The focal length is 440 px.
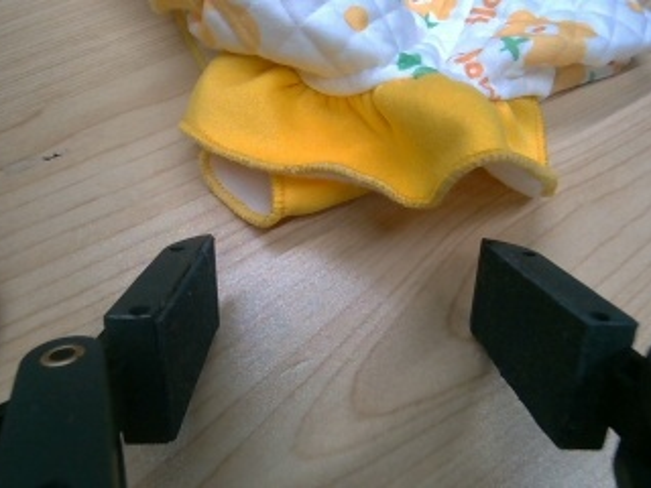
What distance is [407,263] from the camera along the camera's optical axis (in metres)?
0.116

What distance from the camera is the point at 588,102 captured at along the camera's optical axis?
0.150 m

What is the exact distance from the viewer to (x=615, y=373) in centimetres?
6.6

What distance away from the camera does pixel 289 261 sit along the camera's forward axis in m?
0.115

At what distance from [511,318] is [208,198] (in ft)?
0.273

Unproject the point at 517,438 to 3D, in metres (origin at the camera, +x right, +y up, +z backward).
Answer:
(0.041, -0.042, -0.097)

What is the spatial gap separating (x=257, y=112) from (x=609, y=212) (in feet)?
0.334

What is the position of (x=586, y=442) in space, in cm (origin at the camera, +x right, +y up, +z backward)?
(4.0, -3.1, -7.0)

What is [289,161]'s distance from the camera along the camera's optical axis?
0.111 m

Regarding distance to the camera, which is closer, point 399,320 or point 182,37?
point 399,320

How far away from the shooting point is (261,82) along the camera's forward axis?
118 millimetres

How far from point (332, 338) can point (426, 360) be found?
2.2 centimetres

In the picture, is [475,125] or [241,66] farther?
[241,66]

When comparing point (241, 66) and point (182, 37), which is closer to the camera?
point (241, 66)

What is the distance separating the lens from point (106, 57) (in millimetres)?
151

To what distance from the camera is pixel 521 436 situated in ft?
0.320

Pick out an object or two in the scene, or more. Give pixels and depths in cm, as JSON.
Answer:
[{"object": "doubled yellow hem", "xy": [371, 153], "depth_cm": 11.4}]

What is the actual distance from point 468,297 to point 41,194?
12.1 cm
